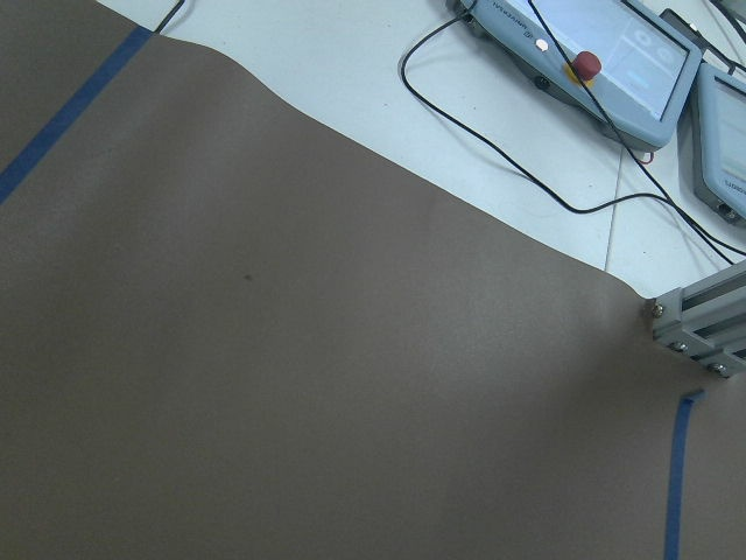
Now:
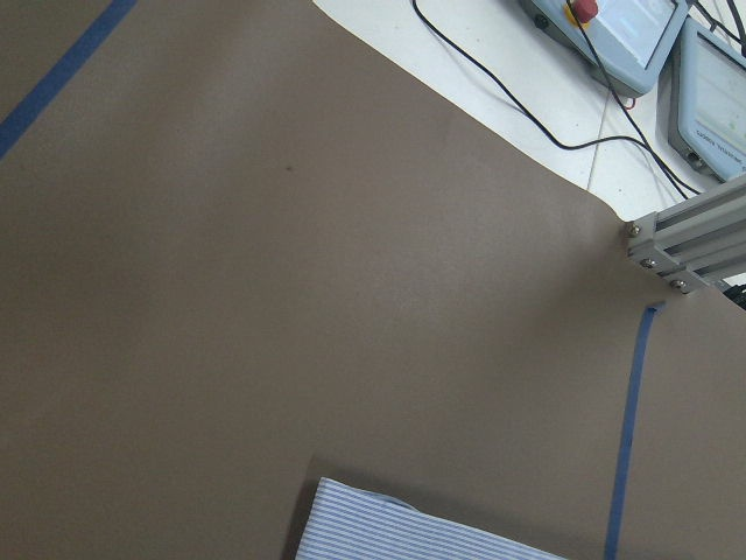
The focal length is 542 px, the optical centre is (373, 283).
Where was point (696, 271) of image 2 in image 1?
[736, 353]
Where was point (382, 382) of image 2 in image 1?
[360, 524]
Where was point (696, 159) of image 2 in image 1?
[728, 210]
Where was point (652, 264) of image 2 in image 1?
[682, 347]
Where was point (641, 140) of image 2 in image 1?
[664, 196]
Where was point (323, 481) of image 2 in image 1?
out of view
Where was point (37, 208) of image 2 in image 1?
out of view
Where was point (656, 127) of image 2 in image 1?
[680, 179]
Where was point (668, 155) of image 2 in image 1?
[696, 210]
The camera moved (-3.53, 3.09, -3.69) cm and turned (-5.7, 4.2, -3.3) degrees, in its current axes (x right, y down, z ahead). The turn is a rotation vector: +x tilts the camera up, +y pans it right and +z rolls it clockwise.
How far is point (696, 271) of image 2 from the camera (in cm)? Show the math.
In image 1: (736, 353)
Lens distortion: small
Without the rotation = (736, 353) rotated by (5.7, -4.2, 3.3) degrees = (675, 315)
Disparity in y = 315 − 271 = 44 px
Pixels from centre = 315 − 283 = 32 px
Depth = (focal length × move down − pixels from centre × move ahead) ÷ disparity = (542 × 3.09 − 32 × (-3.69)) ÷ 44 = (1674.78 − (-118.08)) ÷ 44 = 1792.86 ÷ 44 = 40.7 cm
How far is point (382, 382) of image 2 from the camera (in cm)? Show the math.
In image 1: (360, 524)
Lens distortion: small
Without the rotation = (360, 524) rotated by (5.7, -4.2, 3.3) degrees = (309, 461)
Disparity in y = 461 − 382 = 79 px
Pixels from centre = 461 − 283 = 178 px
Depth = (focal length × move down − pixels from centre × move ahead) ÷ disparity = (542 × 3.09 − 178 × (-3.69)) ÷ 79 = (1674.78 − (-656.82)) ÷ 79 = 2331.6 ÷ 79 = 29.5 cm
